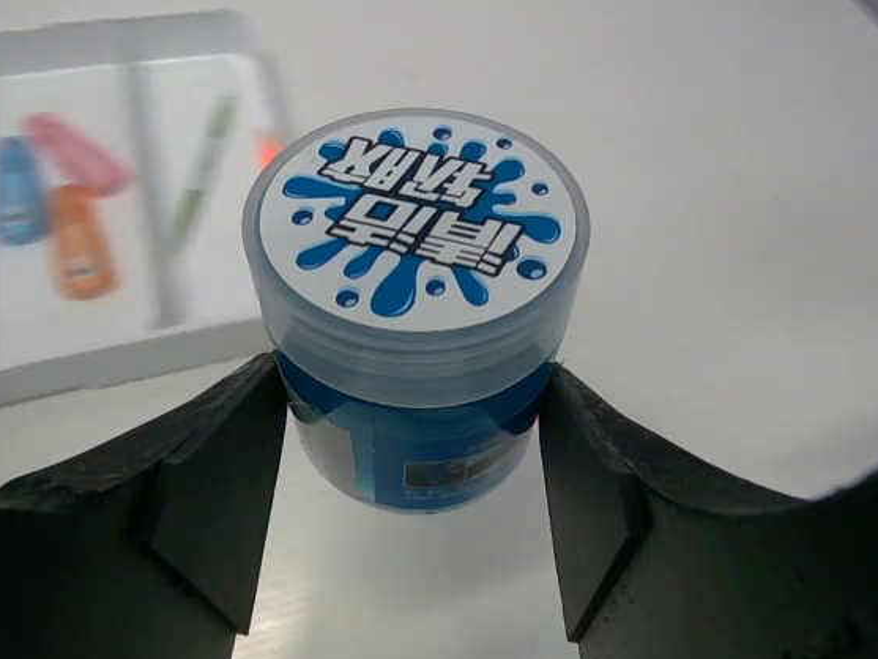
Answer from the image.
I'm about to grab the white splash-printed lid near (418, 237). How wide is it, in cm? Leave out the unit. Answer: 5.9
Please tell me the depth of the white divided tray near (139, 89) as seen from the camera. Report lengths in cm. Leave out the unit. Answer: 45.5
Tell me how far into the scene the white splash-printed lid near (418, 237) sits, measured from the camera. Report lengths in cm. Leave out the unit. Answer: 11.0
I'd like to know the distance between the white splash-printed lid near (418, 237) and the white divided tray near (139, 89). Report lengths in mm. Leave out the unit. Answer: 434
